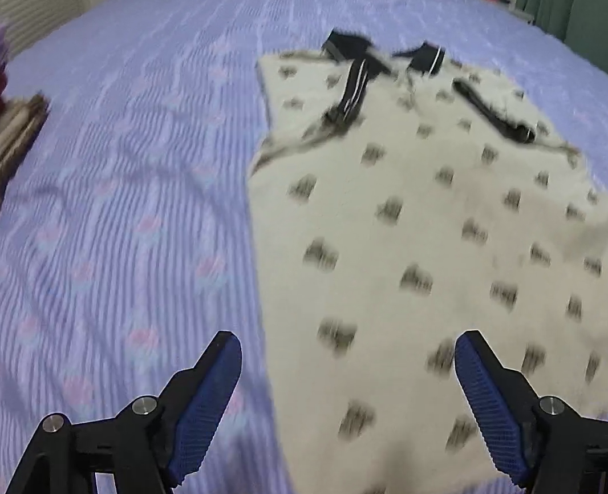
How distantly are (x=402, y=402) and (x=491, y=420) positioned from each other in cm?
11.6

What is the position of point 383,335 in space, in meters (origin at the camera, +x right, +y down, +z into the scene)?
(0.046, 0.053, 0.200)

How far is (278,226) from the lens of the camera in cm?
24.1

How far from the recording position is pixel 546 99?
15.01 inches

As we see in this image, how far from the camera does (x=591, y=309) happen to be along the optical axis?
20.4 centimetres

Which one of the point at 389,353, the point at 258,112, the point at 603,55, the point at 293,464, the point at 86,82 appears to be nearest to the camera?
the point at 293,464

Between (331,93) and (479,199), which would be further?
(331,93)

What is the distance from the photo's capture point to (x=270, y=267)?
0.225 meters

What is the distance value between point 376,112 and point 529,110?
0.212 metres

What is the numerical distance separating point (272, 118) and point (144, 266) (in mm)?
171

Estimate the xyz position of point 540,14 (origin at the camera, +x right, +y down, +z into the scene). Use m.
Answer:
(1.369, -1.424, 1.411)

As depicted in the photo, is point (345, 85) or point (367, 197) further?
point (345, 85)

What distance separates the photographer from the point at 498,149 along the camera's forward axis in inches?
11.82

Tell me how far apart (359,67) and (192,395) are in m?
0.364

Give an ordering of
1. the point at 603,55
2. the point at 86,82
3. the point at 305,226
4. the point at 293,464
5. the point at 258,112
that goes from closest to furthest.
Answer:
the point at 293,464, the point at 305,226, the point at 258,112, the point at 86,82, the point at 603,55

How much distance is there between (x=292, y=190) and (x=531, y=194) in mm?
214

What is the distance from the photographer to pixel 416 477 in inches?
6.55

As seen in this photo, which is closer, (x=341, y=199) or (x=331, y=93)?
(x=341, y=199)

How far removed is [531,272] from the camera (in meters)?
0.224

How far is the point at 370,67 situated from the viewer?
1.206 ft

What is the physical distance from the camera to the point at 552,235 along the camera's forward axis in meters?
0.245

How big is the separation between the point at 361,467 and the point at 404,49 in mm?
486

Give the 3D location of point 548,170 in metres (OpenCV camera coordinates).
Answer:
(0.248, -0.079, 0.291)
